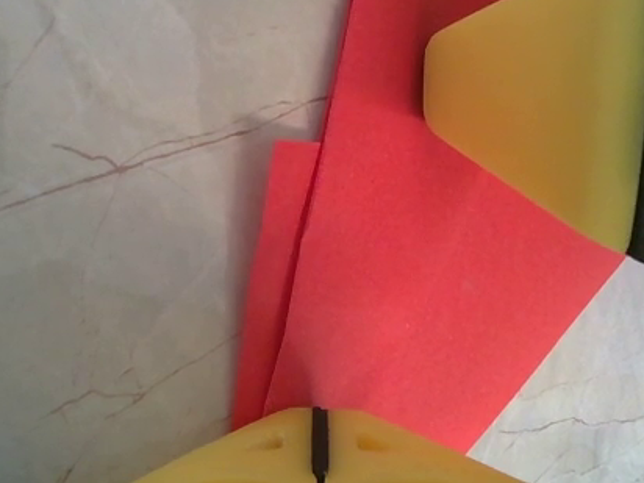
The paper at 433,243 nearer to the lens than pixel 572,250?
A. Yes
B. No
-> A. Yes
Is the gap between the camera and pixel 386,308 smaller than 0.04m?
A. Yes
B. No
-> B. No
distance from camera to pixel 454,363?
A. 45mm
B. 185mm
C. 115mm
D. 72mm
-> C. 115mm
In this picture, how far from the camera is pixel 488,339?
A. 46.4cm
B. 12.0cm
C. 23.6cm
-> B. 12.0cm
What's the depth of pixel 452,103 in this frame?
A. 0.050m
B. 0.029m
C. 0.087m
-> C. 0.087m
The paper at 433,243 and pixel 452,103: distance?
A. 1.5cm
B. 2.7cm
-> B. 2.7cm
